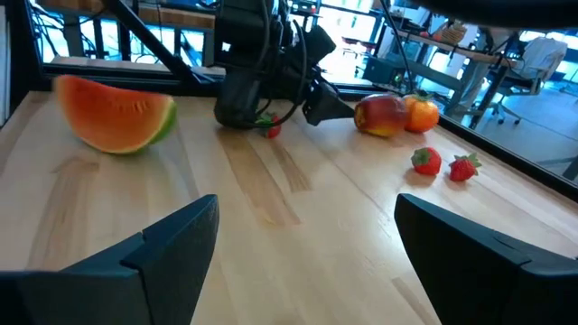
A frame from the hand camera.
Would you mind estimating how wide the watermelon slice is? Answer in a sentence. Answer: The watermelon slice is approximately 7 cm in width.
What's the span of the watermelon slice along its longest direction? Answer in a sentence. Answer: Physically, the watermelon slice is about 11 cm in length.
